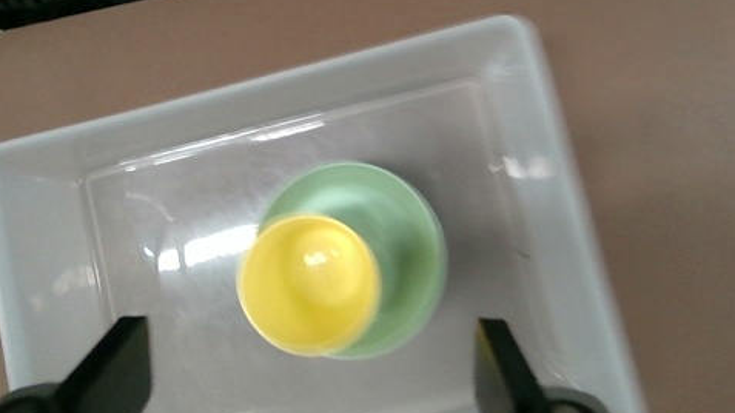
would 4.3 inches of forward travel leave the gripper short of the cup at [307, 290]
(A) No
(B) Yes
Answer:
(B) Yes
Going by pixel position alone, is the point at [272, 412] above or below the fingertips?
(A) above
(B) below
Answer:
(B) below
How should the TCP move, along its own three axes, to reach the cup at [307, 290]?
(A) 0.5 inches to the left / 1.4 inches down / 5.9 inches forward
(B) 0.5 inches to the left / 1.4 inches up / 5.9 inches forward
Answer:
(A) 0.5 inches to the left / 1.4 inches down / 5.9 inches forward
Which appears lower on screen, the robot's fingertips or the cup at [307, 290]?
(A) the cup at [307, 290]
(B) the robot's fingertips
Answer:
(B) the robot's fingertips
